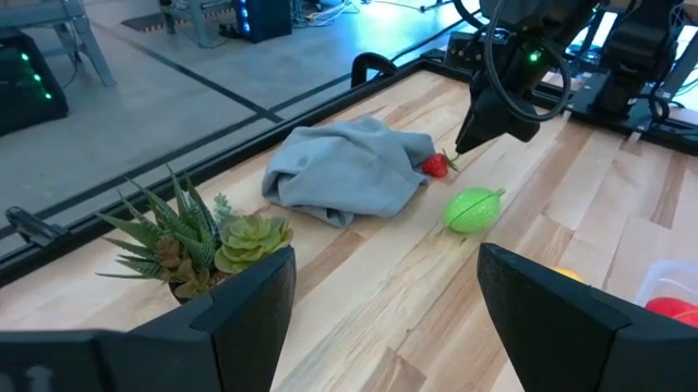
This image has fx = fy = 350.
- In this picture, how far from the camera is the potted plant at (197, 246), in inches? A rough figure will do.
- It's roughly 11 in from the lens.
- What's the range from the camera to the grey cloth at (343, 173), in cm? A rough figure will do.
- 41 cm or so.
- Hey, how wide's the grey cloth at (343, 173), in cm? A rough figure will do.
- My estimate is 18 cm.
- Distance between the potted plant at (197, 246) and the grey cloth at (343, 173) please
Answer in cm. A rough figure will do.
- roughly 19 cm
